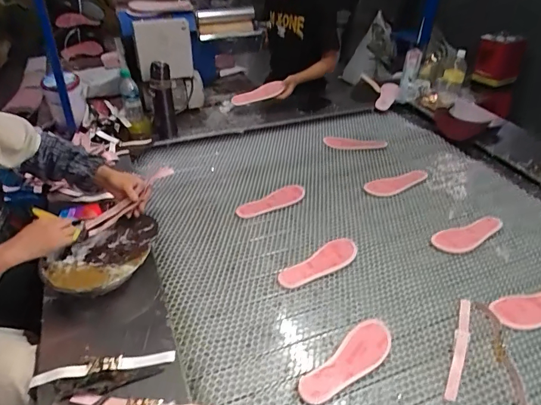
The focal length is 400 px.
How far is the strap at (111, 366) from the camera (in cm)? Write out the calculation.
Endpoints: (31, 379), (175, 353)
Physical size: about 27.2 cm
Apparent size = sqrt((175 - 31)^2 + (379 - 353)^2) = 146 px
Distance from the camera = focal length * physical size / apparent size = 400 * 27.2 / 146 = 74.5 cm
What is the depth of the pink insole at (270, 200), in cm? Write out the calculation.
Endpoints: (236, 215), (304, 189)
Physical size: about 22.0 cm
Apparent size = sqrt((304 - 236)^2 + (215 - 189)^2) = 73 px
Distance from the camera = focal length * physical size / apparent size = 400 * 22.0 / 73 = 120.5 cm
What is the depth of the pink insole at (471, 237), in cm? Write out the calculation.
Endpoints: (432, 245), (502, 223)
Physical size: about 20.0 cm
Apparent size = sqrt((502 - 432)^2 + (245 - 223)^2) = 73 px
Distance from the camera = focal length * physical size / apparent size = 400 * 20.0 / 73 = 109.6 cm
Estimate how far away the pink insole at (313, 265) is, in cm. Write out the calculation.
Endpoints: (280, 285), (355, 243)
Physical size: about 21.4 cm
Apparent size = sqrt((355 - 280)^2 + (285 - 243)^2) = 86 px
Distance from the camera = focal length * physical size / apparent size = 400 * 21.4 / 86 = 99.5 cm
